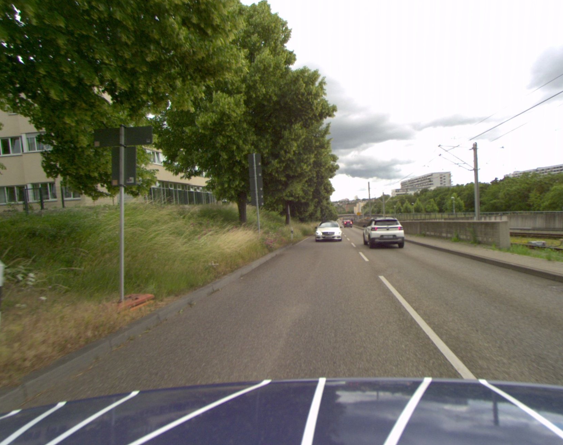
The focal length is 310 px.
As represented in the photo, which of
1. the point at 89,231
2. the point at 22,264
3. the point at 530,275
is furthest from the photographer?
the point at 89,231

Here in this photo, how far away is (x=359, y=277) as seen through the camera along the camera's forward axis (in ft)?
27.9

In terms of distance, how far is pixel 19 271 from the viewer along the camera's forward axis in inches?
285

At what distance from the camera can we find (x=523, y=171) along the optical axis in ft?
228

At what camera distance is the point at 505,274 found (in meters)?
7.83

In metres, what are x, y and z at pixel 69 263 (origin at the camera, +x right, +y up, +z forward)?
(-5.10, -1.01, 8.49)

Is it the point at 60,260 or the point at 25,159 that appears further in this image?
the point at 25,159

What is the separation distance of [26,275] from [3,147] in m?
26.0

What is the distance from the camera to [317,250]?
16.4 m

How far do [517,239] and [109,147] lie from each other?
24994mm

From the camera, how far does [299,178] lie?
18245 mm

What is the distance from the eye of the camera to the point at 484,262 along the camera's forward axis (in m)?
9.31

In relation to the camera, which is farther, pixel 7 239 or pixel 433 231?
pixel 433 231

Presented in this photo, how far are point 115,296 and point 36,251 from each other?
3.38m

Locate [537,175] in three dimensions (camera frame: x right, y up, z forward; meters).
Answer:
(62.19, 11.37, 67.58)

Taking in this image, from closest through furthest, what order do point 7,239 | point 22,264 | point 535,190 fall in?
point 22,264 → point 7,239 → point 535,190

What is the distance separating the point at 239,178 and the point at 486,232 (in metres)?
11.8

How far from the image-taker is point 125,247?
31.2 ft

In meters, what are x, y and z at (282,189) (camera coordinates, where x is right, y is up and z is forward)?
(0.21, 1.97, 18.49)

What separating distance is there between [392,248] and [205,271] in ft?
30.5

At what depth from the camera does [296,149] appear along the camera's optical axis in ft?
52.6

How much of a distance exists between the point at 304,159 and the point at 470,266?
952cm
